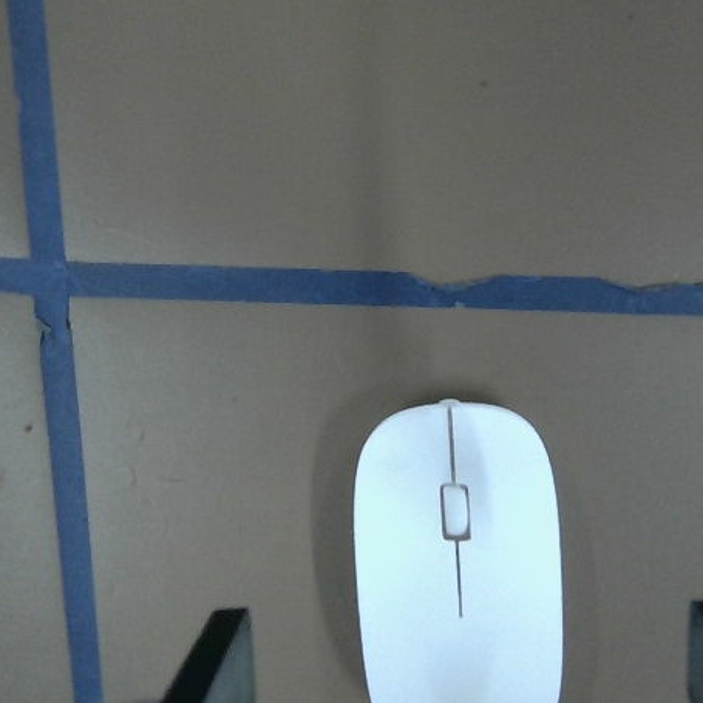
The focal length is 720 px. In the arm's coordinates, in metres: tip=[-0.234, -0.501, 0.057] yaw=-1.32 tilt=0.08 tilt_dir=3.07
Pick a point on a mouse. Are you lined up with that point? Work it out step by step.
Mouse: pixel (456, 563)
Where the gripper would land: (459, 547)
Gap right in the image ≈ -0.001 m
Gap up in the image ≈ -0.004 m
Image right, in the arm's axes = (cos(yaw), sin(yaw)) = (cos(-1.32), sin(-1.32)) = (0.248, -0.969)
Image up, in the arm's axes = (-sin(yaw), cos(yaw)) = (0.969, 0.248)
Move = gap right × image right + gap up × image up = -0.001 × (0.248, -0.969) + (-0.004) × (0.969, 0.248) = (-0.004, 0.000) m
Goal = tip + move = (-0.234, -0.501) + (-0.004, 0.000) = (-0.238, -0.501) m
Length of the move = √((-0.004)² + 0.000²) = 0.004 m
Lined up (within 0.02 m)? 0.004 < 0.02, so yes
